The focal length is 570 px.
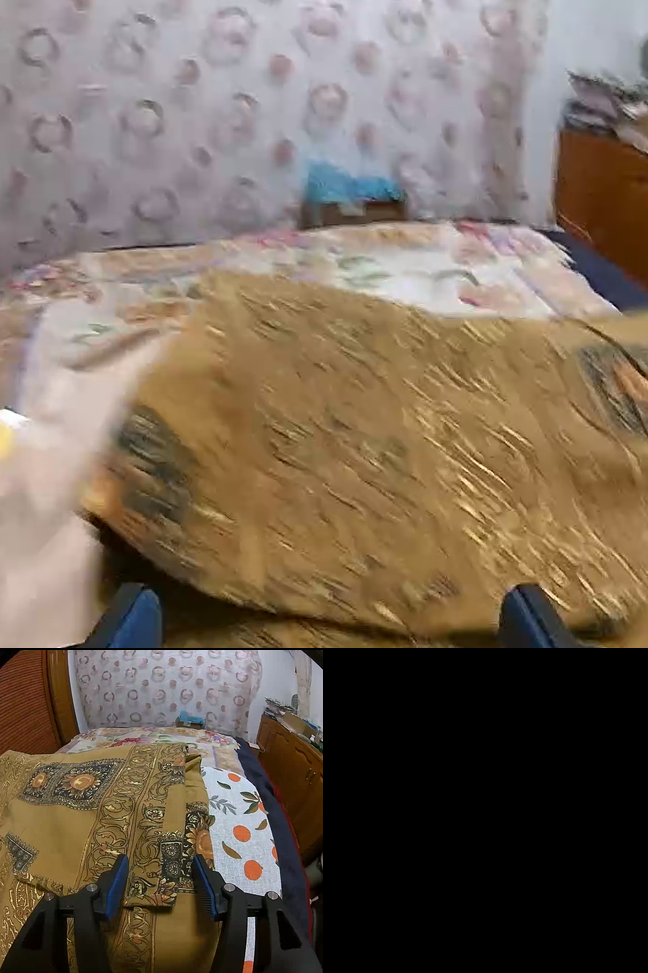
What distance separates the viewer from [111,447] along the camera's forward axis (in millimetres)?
166

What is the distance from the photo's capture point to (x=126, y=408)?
18.2 centimetres

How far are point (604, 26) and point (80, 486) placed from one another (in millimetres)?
2463

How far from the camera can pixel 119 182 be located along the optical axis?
1.844 meters

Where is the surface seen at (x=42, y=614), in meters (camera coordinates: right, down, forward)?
(-0.097, 0.092, 0.156)

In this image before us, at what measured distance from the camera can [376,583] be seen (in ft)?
0.595

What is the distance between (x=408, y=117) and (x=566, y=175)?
68.9 cm

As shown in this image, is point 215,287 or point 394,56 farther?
point 394,56

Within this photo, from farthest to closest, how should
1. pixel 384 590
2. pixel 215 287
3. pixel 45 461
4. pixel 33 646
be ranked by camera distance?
pixel 215 287 → pixel 45 461 → pixel 384 590 → pixel 33 646

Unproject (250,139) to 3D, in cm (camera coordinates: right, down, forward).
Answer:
(-24.5, -64.9, 189.4)

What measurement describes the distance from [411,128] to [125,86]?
99.0 centimetres

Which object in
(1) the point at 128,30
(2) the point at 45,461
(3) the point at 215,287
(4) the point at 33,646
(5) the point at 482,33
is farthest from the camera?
(5) the point at 482,33

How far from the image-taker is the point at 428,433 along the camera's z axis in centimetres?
25.2

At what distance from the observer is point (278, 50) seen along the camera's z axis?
1786 mm

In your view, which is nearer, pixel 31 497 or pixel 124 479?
pixel 124 479

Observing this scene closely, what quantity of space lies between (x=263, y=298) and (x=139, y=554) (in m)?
0.148

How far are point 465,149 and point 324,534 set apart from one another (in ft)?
6.716

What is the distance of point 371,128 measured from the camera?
1.960m

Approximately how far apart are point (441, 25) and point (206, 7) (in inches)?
31.37

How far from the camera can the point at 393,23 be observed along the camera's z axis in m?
1.803

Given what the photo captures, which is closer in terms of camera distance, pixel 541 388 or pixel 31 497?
pixel 31 497

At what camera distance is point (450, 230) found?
1.415 m

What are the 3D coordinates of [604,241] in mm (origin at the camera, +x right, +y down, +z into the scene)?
(1024, -348, 1926)
